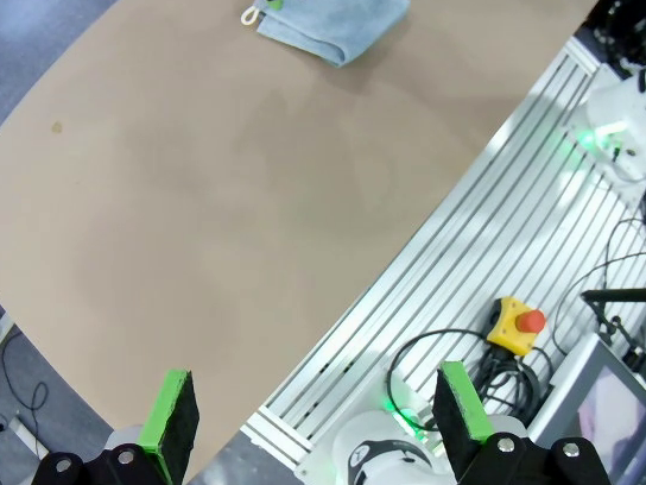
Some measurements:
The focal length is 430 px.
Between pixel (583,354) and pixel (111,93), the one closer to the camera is pixel (111,93).
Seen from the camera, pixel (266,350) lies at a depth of 22 in.
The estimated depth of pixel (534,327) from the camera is 24 in.
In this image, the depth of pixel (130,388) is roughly 21 in.
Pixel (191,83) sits 23 in from the camera.
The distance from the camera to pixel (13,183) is 21 in.
